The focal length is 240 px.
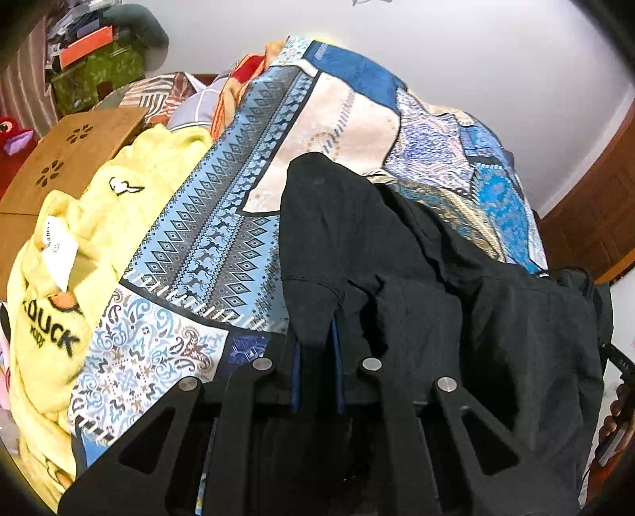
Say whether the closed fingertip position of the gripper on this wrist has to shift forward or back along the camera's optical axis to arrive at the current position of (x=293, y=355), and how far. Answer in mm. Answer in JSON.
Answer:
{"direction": "back", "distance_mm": 49}

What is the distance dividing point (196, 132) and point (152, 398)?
1.016ft

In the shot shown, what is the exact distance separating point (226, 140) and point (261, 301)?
8.62 inches

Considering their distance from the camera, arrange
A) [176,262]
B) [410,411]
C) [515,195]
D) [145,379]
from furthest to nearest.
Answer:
1. [515,195]
2. [176,262]
3. [145,379]
4. [410,411]

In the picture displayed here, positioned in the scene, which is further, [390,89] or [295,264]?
[390,89]

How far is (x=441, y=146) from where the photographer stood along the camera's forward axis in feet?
1.31

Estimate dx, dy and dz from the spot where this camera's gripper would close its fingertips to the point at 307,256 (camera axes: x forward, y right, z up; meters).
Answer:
(-0.010, -0.005, 0.034)

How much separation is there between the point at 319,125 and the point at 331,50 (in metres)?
0.20

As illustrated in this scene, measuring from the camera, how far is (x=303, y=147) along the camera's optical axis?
319 millimetres

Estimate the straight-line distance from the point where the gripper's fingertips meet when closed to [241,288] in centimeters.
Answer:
12.3

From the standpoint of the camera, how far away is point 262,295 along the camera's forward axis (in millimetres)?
229

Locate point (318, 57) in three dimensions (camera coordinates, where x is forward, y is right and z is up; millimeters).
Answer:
(316, -1, 340)

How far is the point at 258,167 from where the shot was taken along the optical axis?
0.32 metres

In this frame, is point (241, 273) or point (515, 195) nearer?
point (241, 273)

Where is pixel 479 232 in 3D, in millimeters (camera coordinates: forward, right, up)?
(243, 191, 27)

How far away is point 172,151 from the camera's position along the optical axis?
250mm

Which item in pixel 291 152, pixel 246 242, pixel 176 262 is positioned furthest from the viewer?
pixel 291 152

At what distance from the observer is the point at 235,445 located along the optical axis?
4.2cm

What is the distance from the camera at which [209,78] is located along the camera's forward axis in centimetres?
50.8

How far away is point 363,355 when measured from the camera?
0.08 m

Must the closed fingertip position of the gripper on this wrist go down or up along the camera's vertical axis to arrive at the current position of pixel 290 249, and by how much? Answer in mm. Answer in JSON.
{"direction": "up", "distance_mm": 38}

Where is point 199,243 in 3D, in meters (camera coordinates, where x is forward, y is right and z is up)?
(0.237, -0.127, 0.012)

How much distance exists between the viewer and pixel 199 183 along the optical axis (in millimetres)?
262

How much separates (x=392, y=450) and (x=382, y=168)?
1.155 ft

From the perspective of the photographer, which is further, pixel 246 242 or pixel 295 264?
pixel 246 242

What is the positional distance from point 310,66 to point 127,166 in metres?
0.31

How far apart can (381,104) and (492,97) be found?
1145 millimetres
